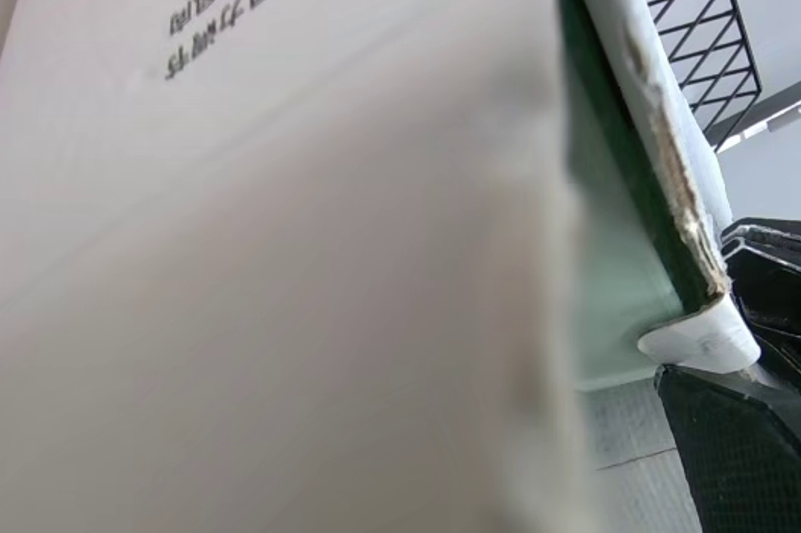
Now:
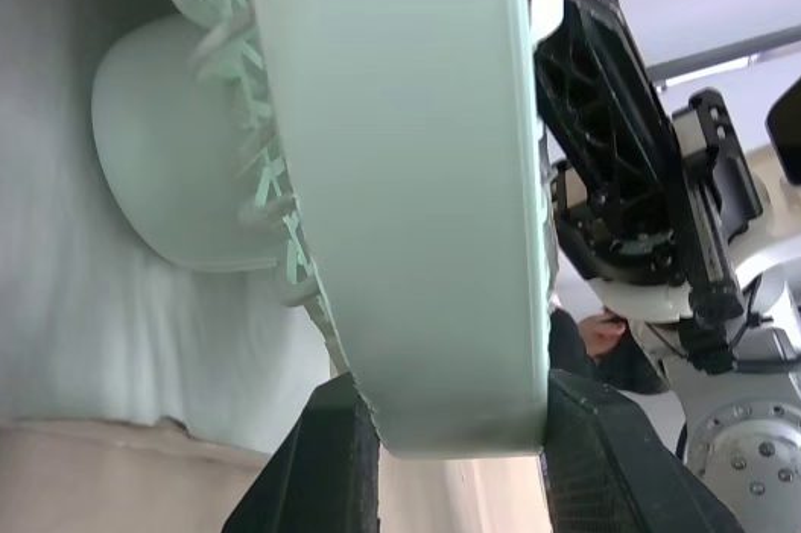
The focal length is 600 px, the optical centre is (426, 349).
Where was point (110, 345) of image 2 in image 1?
out of view
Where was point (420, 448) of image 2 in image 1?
moved
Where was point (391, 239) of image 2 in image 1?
out of view
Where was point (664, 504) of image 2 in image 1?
on the gripper
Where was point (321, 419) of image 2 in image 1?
on the gripper
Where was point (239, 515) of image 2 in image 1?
on the gripper
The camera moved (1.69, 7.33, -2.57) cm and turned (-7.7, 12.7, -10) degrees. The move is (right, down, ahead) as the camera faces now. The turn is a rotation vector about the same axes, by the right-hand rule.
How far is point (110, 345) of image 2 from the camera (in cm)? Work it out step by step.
Same point in image 1: out of view, so can't triangulate
Depth ≈ 10.2 cm
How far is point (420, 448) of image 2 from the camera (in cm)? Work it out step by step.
Same point in image 1: it moved, so can't triangulate
Depth ≈ 9.1 cm
